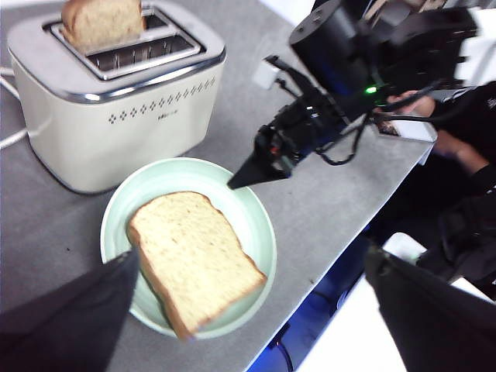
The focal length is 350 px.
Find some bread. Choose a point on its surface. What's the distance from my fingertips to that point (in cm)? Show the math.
Where the fingertips would meet: at (253, 257), depth ~ 13.3 cm
Bread: at (197, 267), depth ~ 41.3 cm
Ahead = object depth - fingertip depth = 41.3 - 13.3 = 28.0 cm
Right of the fingertips ~ -6.6 cm
Down from the fingertips ~ 6.9 cm
Total distance = sqrt(ahead**2 + right**2 + down**2) = sqrt(28.0**2 + (-6.6)**2 + 6.9**2) = 29.6 cm
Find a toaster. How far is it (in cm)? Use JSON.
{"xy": [107, 111], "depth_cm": 37.9}
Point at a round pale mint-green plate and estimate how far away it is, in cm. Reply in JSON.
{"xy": [167, 176], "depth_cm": 48.1}
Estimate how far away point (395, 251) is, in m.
0.601
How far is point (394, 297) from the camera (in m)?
0.111
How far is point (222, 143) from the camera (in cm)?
63.6
